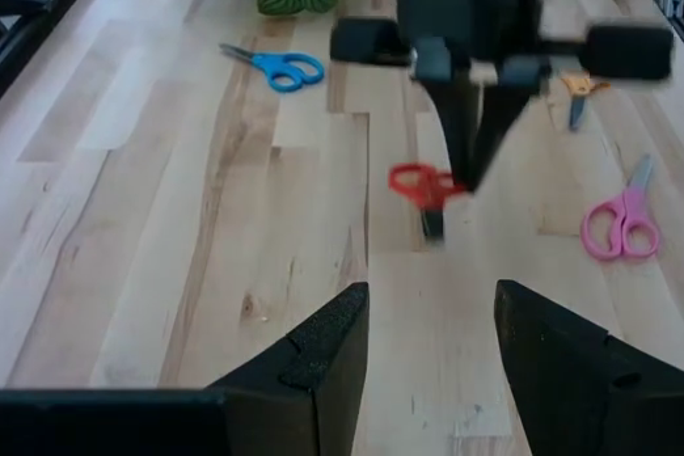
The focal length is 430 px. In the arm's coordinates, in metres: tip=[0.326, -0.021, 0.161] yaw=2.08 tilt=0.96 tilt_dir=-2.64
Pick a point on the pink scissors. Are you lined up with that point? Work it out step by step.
Pink scissors: pixel (628, 206)
Where the gripper would land if lowered straight down: (407, 422)
Offset right in the image: about 0.182 m
Offset up in the image: about 0.162 m
Image right, in the arm's axes = (cos(yaw), sin(yaw)) = (cos(2.08), sin(2.08)) = (-0.487, 0.873)
Image up, in the arm's axes = (-sin(yaw), cos(yaw)) = (-0.873, -0.487)
Move = offset right * image right + offset up * image up = 0.182 * (-0.487, 0.873) + 0.162 * (-0.873, -0.487) = (-0.230, 0.080) m
Goal = tip + move = (0.326, -0.021) + (-0.230, 0.080) = (0.096, 0.059) m
Distance to move = sqrt((-0.230)^2 + 0.080^2) = 0.244 m
Lined up (within 0.02 m)? 0.244 >= 0.02, so no
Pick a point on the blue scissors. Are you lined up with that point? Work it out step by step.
Blue scissors: pixel (275, 64)
Where the gripper would land if lowered straight down: (407, 422)
Offset right in the image: about -0.132 m
Offset up in the image: about 0.340 m
Image right, in the arm's axes = (cos(yaw), sin(yaw)) = (cos(2.08), sin(2.08)) = (-0.487, 0.873)
Image up, in the arm's axes = (-sin(yaw), cos(yaw)) = (-0.873, -0.487)
Move = offset right * image right + offset up * image up = -0.132 * (-0.487, 0.873) + 0.340 * (-0.873, -0.487) = (-0.233, -0.281) m
Goal = tip + move = (0.326, -0.021) + (-0.233, -0.281) = (0.093, -0.302) m
Distance to move = sqrt((-0.233)^2 + (-0.281)^2) = 0.365 m
Lined up (within 0.02 m)? 0.365 >= 0.02, so no
